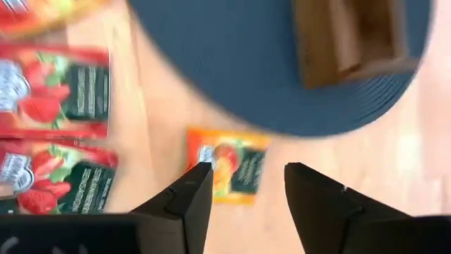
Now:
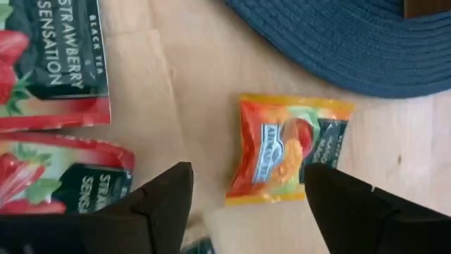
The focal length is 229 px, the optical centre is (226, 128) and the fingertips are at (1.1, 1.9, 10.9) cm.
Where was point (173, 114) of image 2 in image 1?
[145, 137]
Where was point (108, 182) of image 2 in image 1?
[99, 173]
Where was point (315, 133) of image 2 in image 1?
[241, 155]
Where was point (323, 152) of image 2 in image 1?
[247, 169]
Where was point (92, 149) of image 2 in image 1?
[94, 152]
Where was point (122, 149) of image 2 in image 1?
[112, 154]
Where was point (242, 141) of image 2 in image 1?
[187, 156]
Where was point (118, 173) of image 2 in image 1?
[106, 169]
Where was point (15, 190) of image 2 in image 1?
[44, 173]
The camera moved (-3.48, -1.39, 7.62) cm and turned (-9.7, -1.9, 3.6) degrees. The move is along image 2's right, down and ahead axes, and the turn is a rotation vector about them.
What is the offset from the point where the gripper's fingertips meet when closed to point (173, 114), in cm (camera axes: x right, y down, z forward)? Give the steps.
Same point in image 1: (145, 137)
Lens distortion: small
With the camera's turn undone = (145, 137) rotated by (9.7, 1.9, -3.6) degrees = (153, 103)
Disparity in x = 153 − 173 = -20 px
Pixels from centre = 153 − 226 = -73 px
Depth = (focal length × move right − pixels from centre × move ahead) / disparity = (229 × (-3.48) − (-73) × 7.62) / (-20) = (-796.92 − (-556.26)) / (-20) = -240.66 / (-20) = 12.0 cm
Right of the camera = (x − centre x) × depth / focal length = (173 − 226) × 12.0 / 229 = -2.8 cm
Down from the camera = (y − centre y) × depth / focal length = (114 − 128) × 12.0 / 229 = -0.7 cm
From the fingertips = (right, down, depth) − fingertips = (-2.8, -0.7, 12.0) − (1.1, 1.9, 10.9) = (-3.9, -2.6, 1.1) cm
Would closing now pinch that exact spot? no
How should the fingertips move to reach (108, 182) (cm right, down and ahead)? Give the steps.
Same point in image 1: (99, 173)
Lens distortion: small
With the camera's turn undone = (99, 173) rotated by (9.7, 1.9, -3.6) degrees = (113, 141)
Disparity in y = 141 − 182 = -41 px
Pixels from centre = 141 − 128 = 13 px
Depth = (focal length × move down − pixels from centre × move ahead) / disparity = (229 × (-1.39) − 13 × 7.62) / (-41) = (-318.31 − 99.06) / (-41) = -417.37 / (-41) = 10.2 cm
Right of the camera = (x − centre x) × depth / focal length = (108 − 226) × 10.2 / 229 = -5.3 cm
Down from the camera = (y − centre y) × depth / focal length = (182 − 128) × 10.2 / 229 = 2.4 cm
From the fingertips = (right, down, depth) − fingertips = (-5.3, 2.4, 10.2) − (1.1, 1.9, 10.9) = (-6.4, 0.5, -0.7) cm
Would closing now pinch that exact spot? no
